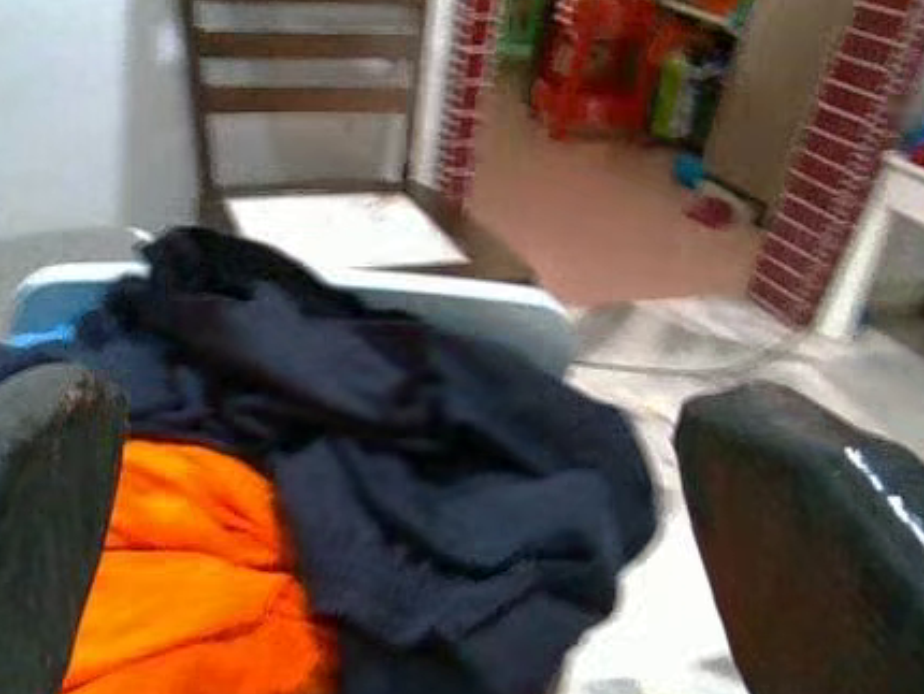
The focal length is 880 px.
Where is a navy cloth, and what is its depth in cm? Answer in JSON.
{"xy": [469, 499], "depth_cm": 44.3}
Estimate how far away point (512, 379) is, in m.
0.518
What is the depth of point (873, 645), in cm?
6.8
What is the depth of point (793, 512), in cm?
7.8
